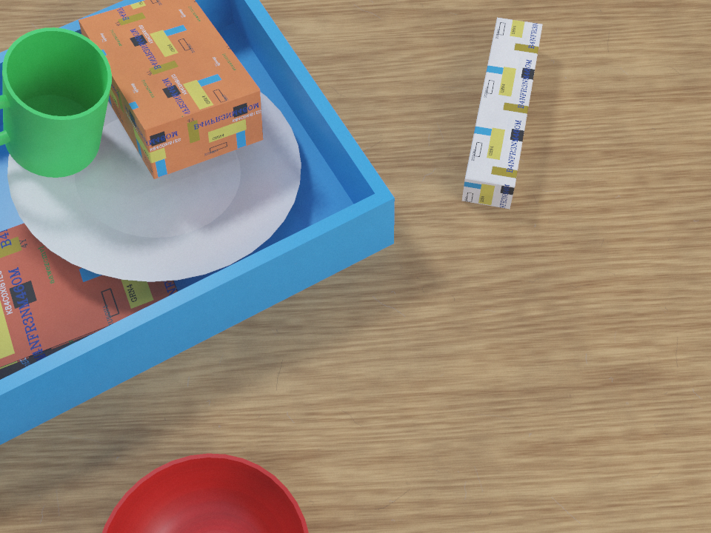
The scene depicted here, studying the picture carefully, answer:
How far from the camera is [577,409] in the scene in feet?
2.425

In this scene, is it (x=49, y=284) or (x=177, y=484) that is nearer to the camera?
(x=177, y=484)

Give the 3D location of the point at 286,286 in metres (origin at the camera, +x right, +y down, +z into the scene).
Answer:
(-0.056, 0.017, 0.772)

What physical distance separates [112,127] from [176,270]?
17.1 cm

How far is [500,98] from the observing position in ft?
2.727

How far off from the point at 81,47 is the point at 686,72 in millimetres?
544

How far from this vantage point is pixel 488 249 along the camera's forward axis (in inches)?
31.71

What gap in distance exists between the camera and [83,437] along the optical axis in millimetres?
740

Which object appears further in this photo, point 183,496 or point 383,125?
point 383,125

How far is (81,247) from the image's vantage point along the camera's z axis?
755 millimetres

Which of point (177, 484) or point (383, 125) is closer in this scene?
point (177, 484)

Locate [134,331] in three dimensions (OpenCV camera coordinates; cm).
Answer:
(-16.4, 4.8, 70.3)

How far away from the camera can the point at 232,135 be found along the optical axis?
785mm

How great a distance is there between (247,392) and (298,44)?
0.355 metres

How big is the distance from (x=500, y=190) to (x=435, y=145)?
0.288ft

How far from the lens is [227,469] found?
2.253ft

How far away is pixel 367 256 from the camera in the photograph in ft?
2.641
